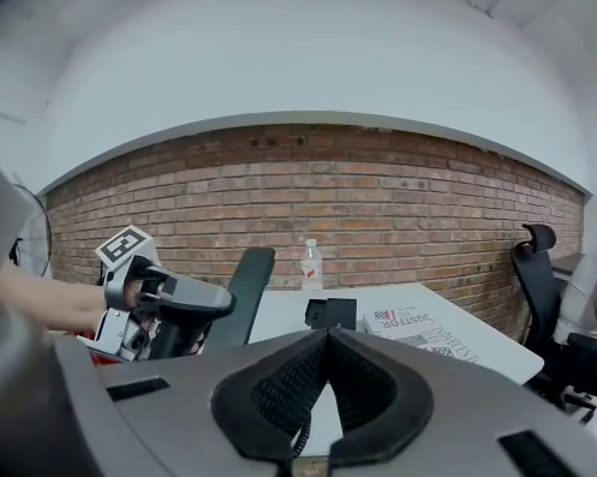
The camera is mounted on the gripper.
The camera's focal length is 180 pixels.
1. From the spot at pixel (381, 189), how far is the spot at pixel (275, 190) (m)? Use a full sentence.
The vector from the spot at pixel (381, 189) to the spot at pixel (275, 190) has a length of 0.446 meters.
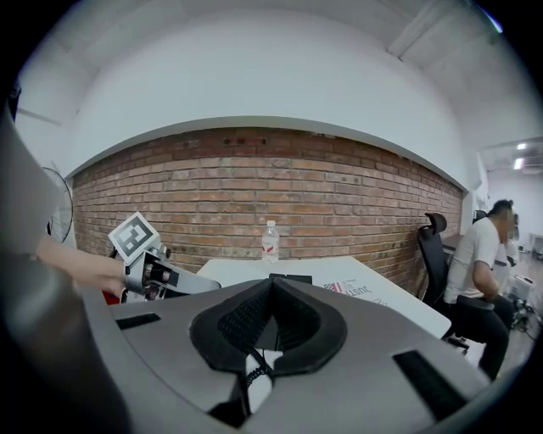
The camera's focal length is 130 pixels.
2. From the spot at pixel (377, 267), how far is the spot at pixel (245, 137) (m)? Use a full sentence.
The vector from the spot at pixel (377, 267) to the spot at pixel (245, 137) has a length of 1.191 meters.
